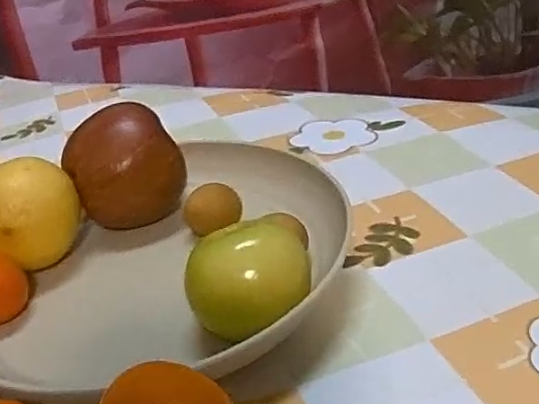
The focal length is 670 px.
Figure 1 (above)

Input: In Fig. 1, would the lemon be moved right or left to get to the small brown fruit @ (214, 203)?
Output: Right
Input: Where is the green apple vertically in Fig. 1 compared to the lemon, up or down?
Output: Down
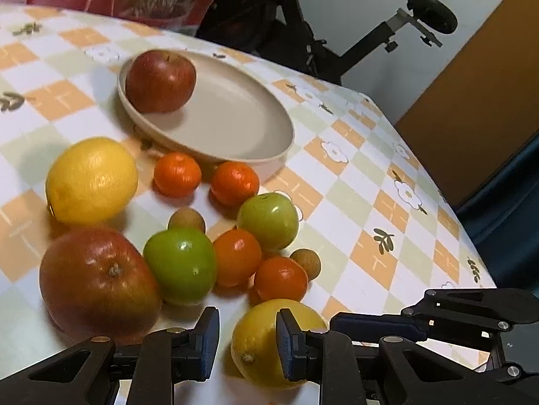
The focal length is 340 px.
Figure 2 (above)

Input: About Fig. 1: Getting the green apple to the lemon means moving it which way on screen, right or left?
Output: Left
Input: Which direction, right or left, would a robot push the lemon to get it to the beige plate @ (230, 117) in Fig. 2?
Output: Right
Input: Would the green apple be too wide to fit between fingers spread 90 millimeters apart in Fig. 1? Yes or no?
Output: No
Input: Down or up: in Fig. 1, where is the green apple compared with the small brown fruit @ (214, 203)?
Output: Down
